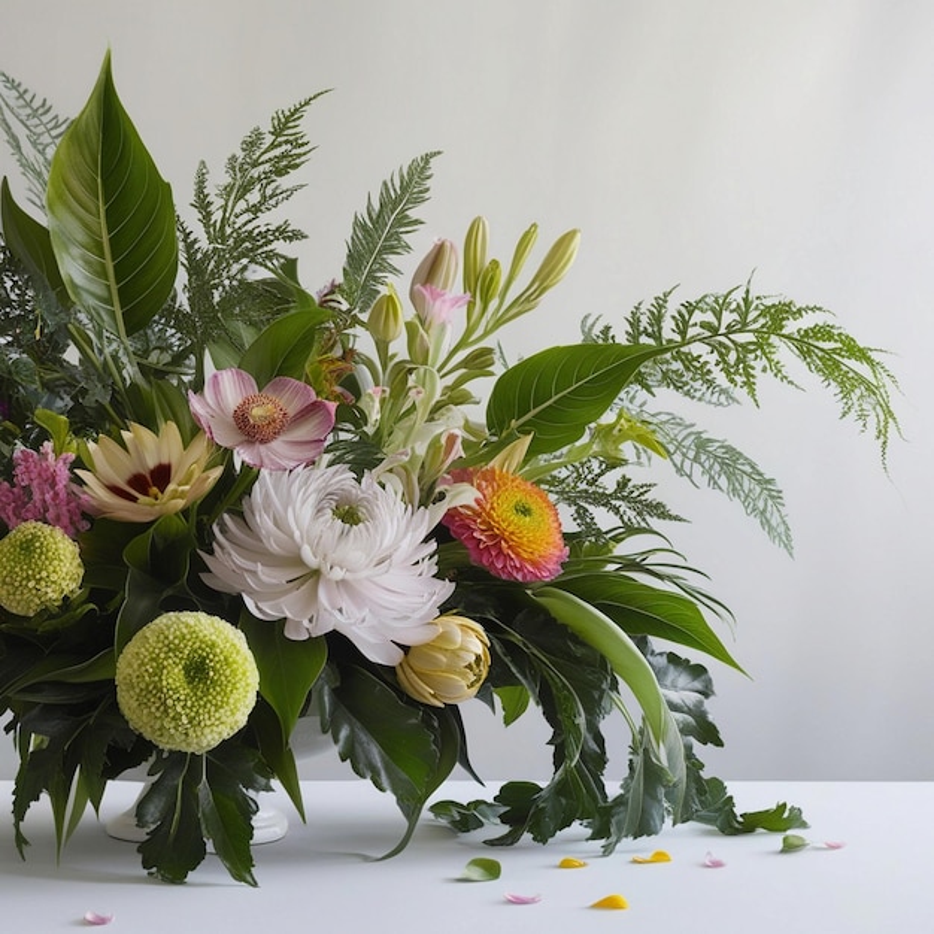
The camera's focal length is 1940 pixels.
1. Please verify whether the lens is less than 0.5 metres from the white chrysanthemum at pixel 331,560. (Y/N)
N.
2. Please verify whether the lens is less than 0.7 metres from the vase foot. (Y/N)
N.
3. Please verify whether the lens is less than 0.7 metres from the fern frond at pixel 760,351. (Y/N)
N.
